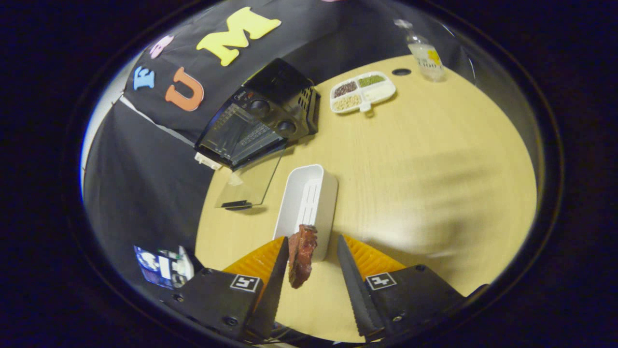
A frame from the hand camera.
What depth does the camera see the spot at (330, 126) at? [centimeters]
32.4

Work out how far the spot at (245, 195) is from the camera's viewpoint. [centimeters]
39.3

Figure out whether the spot at (380, 279) or the spot at (276, 193) is nearer the camera.
spot at (380, 279)

What's the spatial distance between the spot at (380, 279) and the spot at (276, 193)? [centimeters]
28.8

Guess how far the spot at (287, 151) is from the lens. [centimeters]
37.9

What distance is the spot at (285, 91) from the camera at? [centimeters]
27.6

Say the depth of the spot at (264, 139). [centimeters]
36.8

